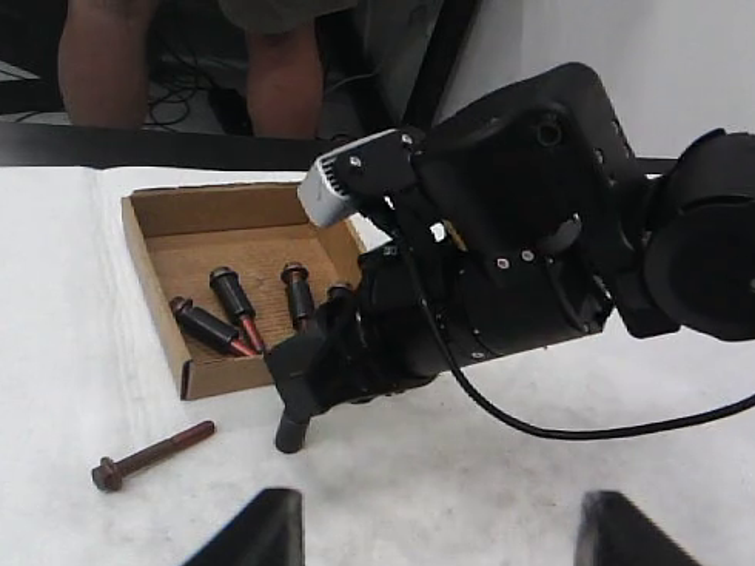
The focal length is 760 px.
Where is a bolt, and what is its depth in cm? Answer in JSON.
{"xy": [108, 477], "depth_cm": 42.0}
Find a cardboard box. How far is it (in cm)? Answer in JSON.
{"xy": [187, 232], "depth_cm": 57.2}
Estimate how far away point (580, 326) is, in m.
0.325
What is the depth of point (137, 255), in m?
0.510
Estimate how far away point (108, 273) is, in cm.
53.0
